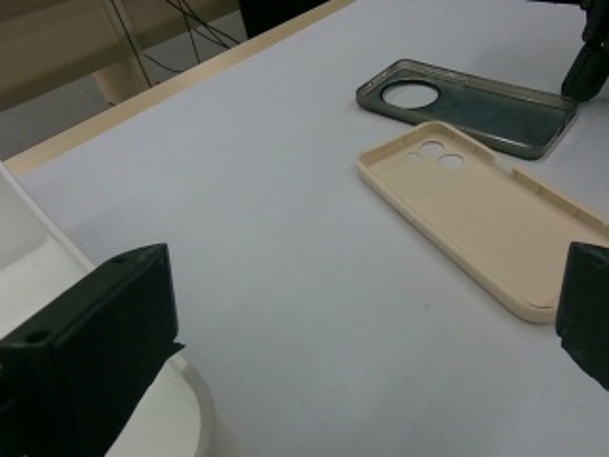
Find which of the grey case at (472, 105) and the surface at (545, 425) lies farther from the camera. Tell me briefly. Farther: the grey case at (472, 105)
Say whether the surface at (455, 80) sits closer to the lens than the beige case at (490, 216) does. Return a boolean. false
What's the z-distance of the surface at (84, 218) from the camera? Tell me briefly. The depth is 31.6 centimeters.
For the surface at (14, 318) and the surface at (549, 337), which is farther from the camera? Tell me briefly. The surface at (14, 318), I'd say.
Which one's further back, the surface at (478, 334) or the surface at (364, 284)? Tell me briefly. The surface at (364, 284) lies farther out.
distance from the beige case at (490, 216) to the surface at (478, 334)? Tell me briefly. About 8.6 centimeters.
